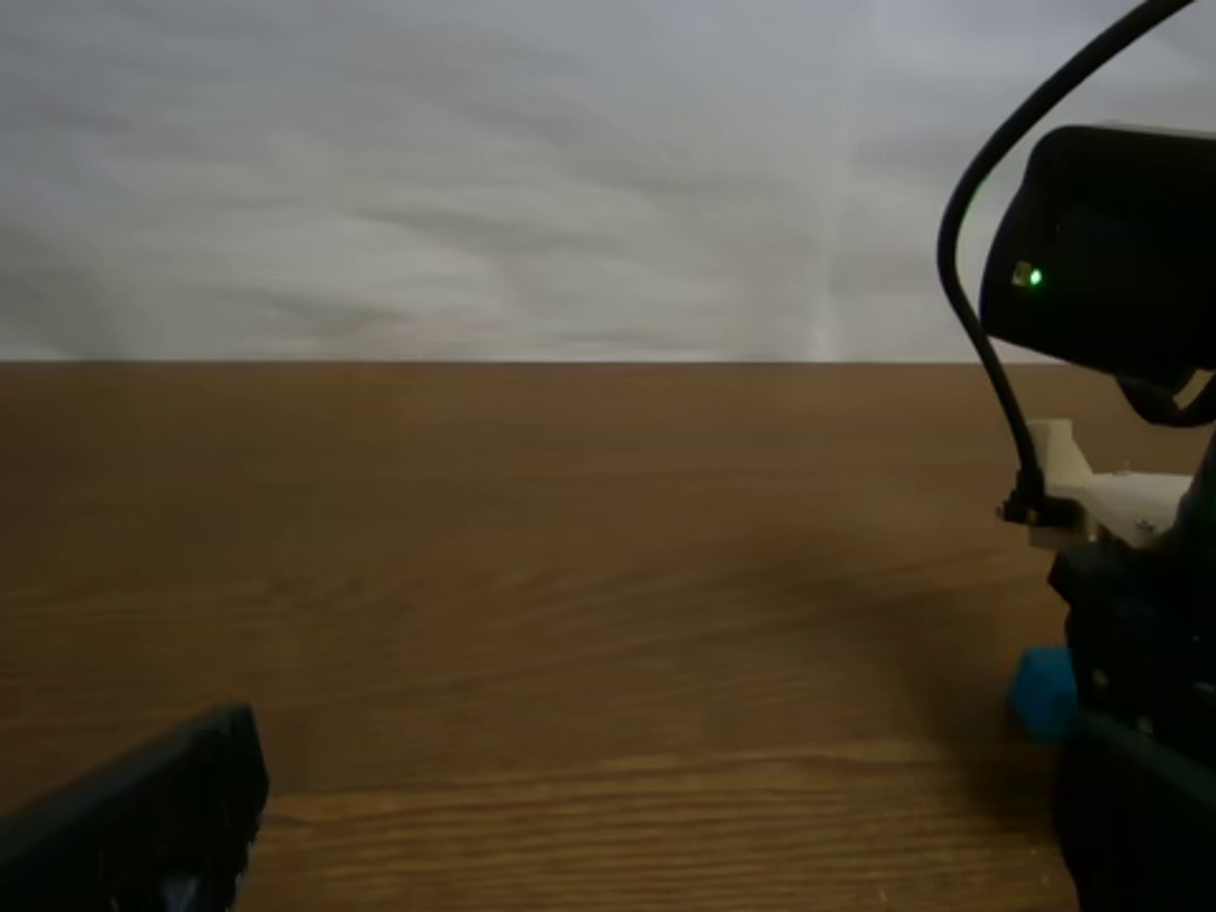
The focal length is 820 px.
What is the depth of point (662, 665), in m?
0.36
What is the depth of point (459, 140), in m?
0.56
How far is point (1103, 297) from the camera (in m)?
0.22
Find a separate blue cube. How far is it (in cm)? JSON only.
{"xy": [1047, 682], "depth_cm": 33.3}
